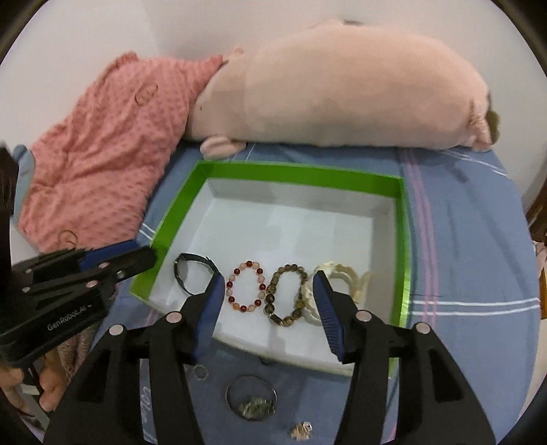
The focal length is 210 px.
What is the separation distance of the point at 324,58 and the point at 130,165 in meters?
0.398

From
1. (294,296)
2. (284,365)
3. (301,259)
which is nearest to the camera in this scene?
(284,365)

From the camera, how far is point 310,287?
0.200 m

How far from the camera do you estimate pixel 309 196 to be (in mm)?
281

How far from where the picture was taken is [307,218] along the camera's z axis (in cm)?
28.6

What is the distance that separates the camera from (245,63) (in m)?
0.321

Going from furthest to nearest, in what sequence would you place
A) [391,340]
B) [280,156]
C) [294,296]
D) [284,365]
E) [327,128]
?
[280,156]
[327,128]
[294,296]
[284,365]
[391,340]

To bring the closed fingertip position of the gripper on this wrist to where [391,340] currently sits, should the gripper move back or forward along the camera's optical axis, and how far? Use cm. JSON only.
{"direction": "back", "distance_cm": 6.6}

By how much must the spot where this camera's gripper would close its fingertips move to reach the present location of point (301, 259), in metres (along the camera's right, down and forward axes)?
(0.037, 0.009, 0.128)

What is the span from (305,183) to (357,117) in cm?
13.8

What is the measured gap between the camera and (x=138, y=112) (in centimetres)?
32.0

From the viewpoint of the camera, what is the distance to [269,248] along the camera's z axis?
0.899ft

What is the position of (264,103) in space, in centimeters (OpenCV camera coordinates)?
(-0.9, -20.0, 31.2)

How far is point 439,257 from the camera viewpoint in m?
0.212

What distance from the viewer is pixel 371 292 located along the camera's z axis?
0.214 metres

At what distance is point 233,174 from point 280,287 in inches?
6.54

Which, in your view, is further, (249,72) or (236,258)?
(249,72)

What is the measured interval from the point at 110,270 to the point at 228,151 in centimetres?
33.2

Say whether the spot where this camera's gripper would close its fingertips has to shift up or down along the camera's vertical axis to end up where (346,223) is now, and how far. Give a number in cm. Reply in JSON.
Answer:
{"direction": "up", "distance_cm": 3.6}

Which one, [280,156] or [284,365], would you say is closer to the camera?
[284,365]

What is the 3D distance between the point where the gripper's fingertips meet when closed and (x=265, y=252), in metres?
0.144

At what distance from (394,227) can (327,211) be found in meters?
0.100

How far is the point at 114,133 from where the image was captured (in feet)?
0.981

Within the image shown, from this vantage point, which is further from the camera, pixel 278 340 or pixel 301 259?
pixel 301 259

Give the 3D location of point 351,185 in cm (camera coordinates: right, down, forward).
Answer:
(9.8, -4.6, 23.9)

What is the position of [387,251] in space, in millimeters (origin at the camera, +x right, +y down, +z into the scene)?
(139, 34, 222)

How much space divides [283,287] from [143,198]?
30.2 cm
